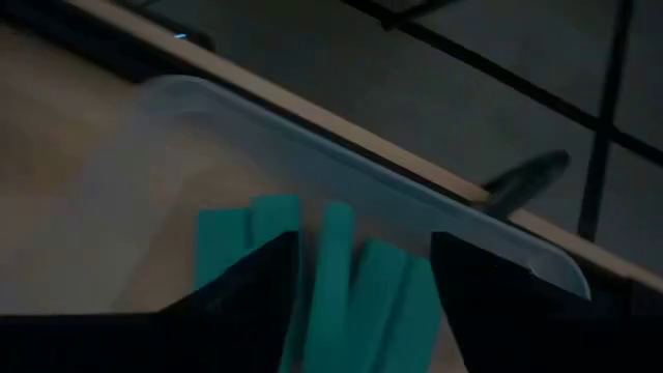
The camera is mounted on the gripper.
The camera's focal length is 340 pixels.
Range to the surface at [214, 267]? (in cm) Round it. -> 16cm.
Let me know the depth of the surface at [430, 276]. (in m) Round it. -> 0.17m.
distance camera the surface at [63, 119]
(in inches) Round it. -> 7in.
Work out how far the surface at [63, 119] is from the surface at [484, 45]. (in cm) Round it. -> 112cm.
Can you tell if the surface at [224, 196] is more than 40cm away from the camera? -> No.
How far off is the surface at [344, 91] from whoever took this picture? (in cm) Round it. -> 84cm.
